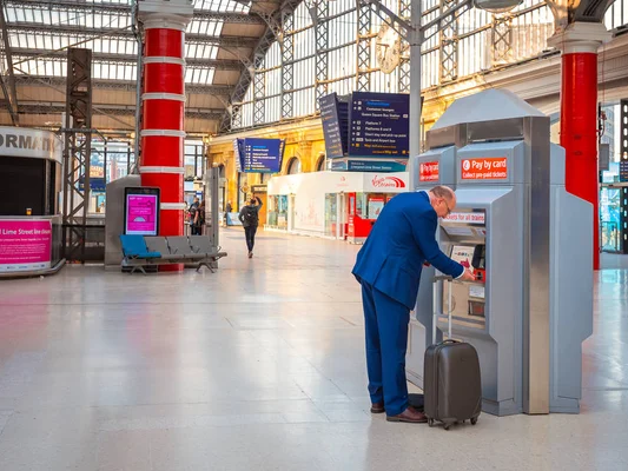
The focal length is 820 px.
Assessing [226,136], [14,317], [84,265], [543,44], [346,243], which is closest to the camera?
[14,317]

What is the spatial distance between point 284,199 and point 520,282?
1619 inches

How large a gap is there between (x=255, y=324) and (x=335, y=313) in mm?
1481

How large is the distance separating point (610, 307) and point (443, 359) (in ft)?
24.4

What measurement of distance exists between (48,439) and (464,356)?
251 centimetres

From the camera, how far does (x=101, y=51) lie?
5367cm

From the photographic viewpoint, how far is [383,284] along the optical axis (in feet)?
16.6

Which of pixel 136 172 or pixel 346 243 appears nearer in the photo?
pixel 136 172

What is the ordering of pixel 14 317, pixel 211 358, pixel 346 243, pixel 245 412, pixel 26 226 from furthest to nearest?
pixel 346 243, pixel 26 226, pixel 14 317, pixel 211 358, pixel 245 412

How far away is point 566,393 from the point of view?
18.0 ft

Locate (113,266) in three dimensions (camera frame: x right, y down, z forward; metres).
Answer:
(-4.31, 0.67, 17.47)

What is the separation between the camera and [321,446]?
4.61m

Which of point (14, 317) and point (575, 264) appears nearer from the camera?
point (575, 264)

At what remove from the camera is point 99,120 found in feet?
197

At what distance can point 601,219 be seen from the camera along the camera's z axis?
93.4ft

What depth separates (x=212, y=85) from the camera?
189 feet

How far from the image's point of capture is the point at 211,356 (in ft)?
24.2

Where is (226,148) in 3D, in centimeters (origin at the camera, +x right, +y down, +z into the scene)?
(-640, -636, 5975)

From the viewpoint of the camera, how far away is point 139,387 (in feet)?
19.9

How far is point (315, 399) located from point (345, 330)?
343 centimetres

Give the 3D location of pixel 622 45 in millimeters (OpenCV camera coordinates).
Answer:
(8138, -5018, 21626)

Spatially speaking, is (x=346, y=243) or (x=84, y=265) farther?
(x=346, y=243)

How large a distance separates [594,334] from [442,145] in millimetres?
4172
